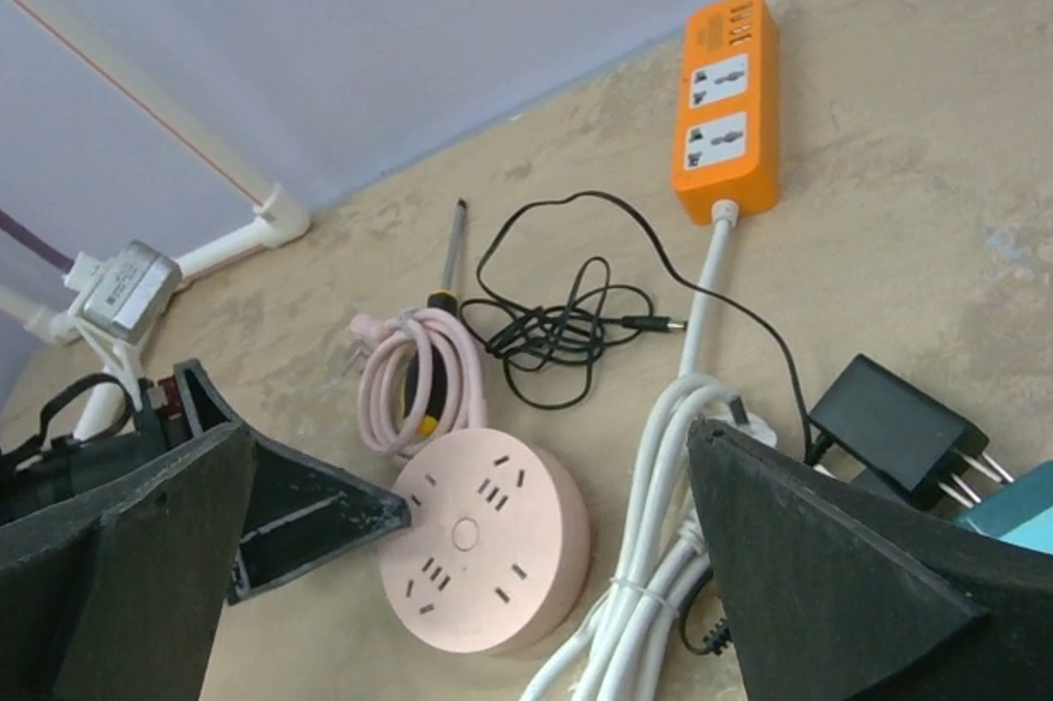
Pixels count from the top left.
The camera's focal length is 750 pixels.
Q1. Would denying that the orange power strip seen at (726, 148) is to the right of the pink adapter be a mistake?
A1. yes

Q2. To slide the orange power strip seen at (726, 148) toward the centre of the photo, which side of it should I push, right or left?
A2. right

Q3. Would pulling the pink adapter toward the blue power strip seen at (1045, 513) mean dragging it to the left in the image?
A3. no

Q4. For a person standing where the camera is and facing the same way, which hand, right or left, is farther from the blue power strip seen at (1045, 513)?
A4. left

